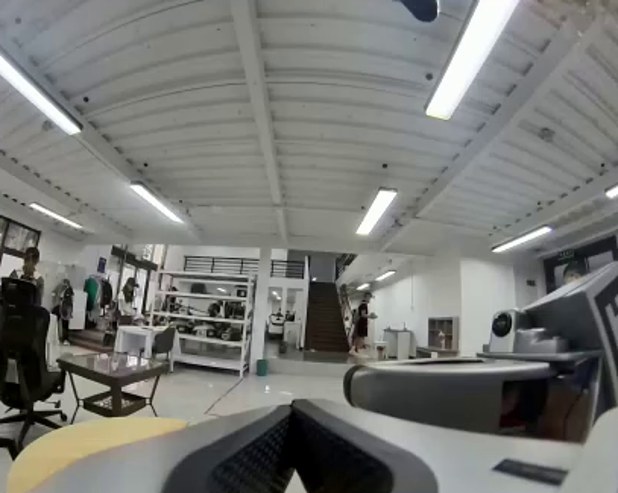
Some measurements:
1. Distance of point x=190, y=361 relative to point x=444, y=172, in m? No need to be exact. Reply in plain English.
The direct distance between point x=444, y=172 and point x=190, y=361 works out to 4.5 m.
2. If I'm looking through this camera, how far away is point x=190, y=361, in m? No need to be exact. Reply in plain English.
The depth of point x=190, y=361 is 3.1 m.
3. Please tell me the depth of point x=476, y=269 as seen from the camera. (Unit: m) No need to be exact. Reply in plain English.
The picture puts point x=476, y=269 at a depth of 3.6 m.
